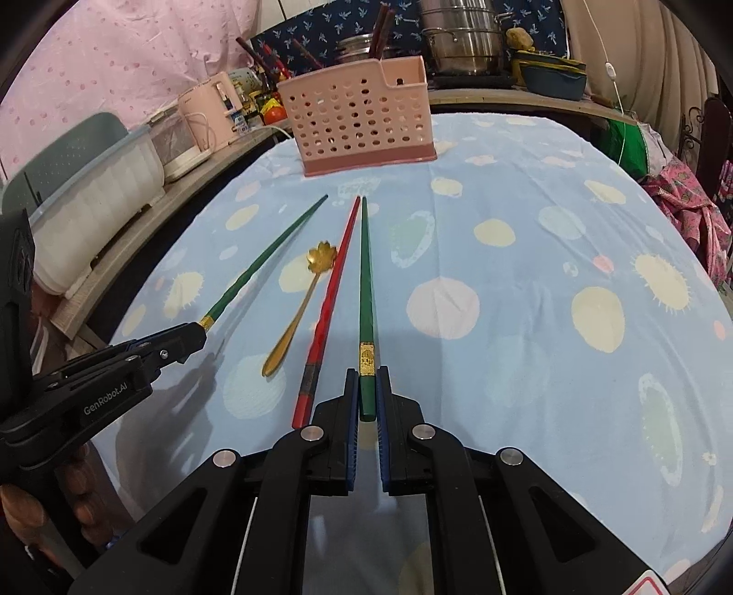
Calculate the distance from the red chopstick at [330, 301] to the surface at [207, 226]. Report lengths in cm. Return JSON.
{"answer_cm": 28.7}

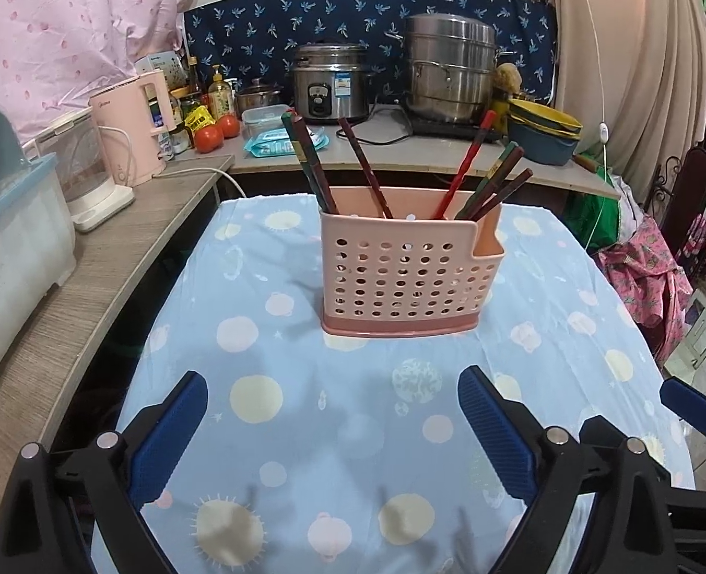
Calculate the distance from the rice cooker at [329, 83] to the worktop at [340, 434]. Report lengths in cm. Return JSON.
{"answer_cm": 88.8}

